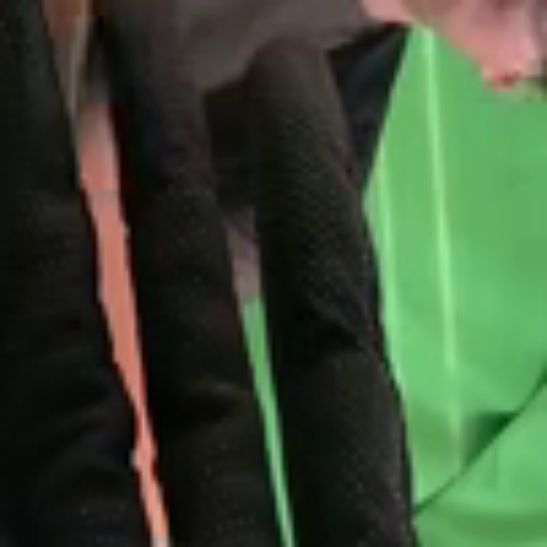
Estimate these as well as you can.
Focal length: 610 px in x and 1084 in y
**Question:** What depth does the camera see point [457, 457] at? Roughly is fine.
**Answer:** It's roughly 1.5 meters from the lens.

**Question:** What depth does the camera see point [452, 289] at? Roughly is fine.
**Answer:** It's roughly 1.4 meters from the lens.

**Question:** What depth does the camera see point [435, 170] at? Roughly is fine.
**Answer:** It's roughly 1.4 meters from the lens.

**Question:** What depth does the camera see point [425, 273] at? Roughly is fine.
**Answer:** It's roughly 1.4 meters from the lens.

